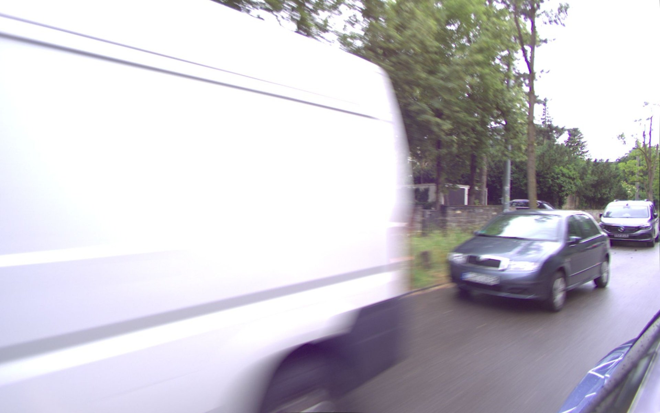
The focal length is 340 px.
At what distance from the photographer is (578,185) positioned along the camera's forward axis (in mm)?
28198

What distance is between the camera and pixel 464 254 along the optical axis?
18.7 ft

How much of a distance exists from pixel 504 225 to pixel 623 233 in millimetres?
10263

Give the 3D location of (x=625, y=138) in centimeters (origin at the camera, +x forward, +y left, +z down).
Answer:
(3610, -3172, -649)

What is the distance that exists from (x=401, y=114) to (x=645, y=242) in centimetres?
1761

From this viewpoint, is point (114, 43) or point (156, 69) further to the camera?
point (156, 69)

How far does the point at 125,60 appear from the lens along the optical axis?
1.32m

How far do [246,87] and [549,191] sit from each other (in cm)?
2976

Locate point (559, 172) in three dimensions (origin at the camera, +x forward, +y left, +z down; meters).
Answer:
(24.39, -16.70, -2.07)

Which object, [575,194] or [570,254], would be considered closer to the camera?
[570,254]

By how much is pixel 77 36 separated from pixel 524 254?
543cm

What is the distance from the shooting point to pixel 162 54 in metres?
1.42

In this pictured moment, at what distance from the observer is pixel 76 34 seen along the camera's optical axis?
120 centimetres

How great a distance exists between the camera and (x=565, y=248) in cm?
519

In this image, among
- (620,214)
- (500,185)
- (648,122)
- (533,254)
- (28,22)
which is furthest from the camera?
(648,122)

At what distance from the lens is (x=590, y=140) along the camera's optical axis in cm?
6854

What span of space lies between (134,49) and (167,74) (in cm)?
14

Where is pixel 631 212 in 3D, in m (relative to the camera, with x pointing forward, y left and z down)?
(14.27, -12.78, 0.39)

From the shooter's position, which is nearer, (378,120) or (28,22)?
(28,22)

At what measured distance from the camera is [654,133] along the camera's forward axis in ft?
116

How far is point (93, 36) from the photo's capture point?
1.25m

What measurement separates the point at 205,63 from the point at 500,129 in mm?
16897

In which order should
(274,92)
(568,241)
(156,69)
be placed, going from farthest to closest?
(568,241)
(274,92)
(156,69)
